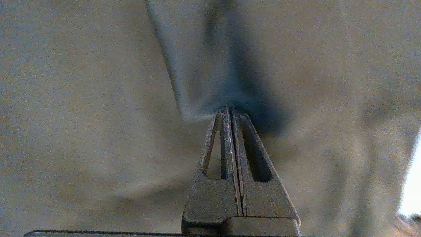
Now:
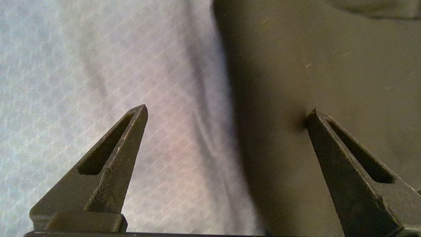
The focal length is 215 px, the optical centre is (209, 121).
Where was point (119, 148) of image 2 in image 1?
on the gripper
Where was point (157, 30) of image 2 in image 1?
out of view
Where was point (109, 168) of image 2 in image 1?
on the gripper
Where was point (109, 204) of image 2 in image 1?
on the gripper
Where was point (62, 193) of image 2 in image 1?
on the gripper
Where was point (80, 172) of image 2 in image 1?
on the gripper
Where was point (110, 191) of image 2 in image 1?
on the gripper
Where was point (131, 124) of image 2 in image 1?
on the gripper
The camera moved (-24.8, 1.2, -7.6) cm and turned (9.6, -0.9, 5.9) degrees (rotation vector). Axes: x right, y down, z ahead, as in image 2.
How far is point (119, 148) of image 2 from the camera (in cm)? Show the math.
Same point in image 1: it moves with the camera, so can't triangulate
Depth ≈ 8.8 cm
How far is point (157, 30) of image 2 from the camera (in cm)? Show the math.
Same point in image 1: out of view, so can't triangulate
Depth ≈ 15.3 cm
